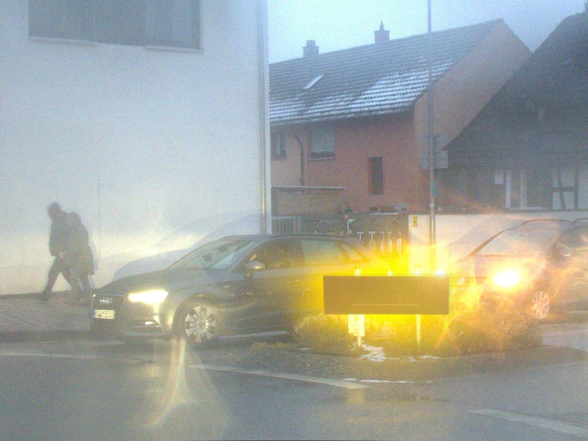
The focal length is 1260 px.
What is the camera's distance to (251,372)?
12.6 meters

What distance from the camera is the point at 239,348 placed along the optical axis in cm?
1533

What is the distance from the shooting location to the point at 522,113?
44.9 m

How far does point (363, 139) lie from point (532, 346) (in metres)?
38.2

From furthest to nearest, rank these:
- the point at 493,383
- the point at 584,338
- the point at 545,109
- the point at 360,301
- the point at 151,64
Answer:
1. the point at 545,109
2. the point at 151,64
3. the point at 584,338
4. the point at 360,301
5. the point at 493,383

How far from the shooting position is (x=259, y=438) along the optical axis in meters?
8.83

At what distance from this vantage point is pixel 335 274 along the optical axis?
13.1 metres

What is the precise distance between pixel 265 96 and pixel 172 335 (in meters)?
11.6

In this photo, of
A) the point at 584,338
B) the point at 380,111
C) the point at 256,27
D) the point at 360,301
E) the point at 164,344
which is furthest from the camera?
the point at 380,111

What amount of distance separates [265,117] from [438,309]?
13.1m

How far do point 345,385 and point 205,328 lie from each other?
322cm

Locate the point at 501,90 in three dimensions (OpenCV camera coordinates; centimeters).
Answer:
(816, -508, 4969)

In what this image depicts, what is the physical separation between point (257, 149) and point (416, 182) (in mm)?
22957

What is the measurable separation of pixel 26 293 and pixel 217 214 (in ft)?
14.3

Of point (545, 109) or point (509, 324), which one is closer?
point (509, 324)

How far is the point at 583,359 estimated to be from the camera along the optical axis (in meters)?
13.4

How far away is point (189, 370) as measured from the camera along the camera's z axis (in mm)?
12615

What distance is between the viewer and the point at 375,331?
14543 millimetres

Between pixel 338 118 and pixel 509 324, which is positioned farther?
pixel 338 118

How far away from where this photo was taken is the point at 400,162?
160 ft

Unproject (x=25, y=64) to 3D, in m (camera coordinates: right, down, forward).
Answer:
(-4.76, -2.75, 22.28)

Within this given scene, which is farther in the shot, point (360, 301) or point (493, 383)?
point (360, 301)

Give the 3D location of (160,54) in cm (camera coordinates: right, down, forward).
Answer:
(-256, -316, 2411)
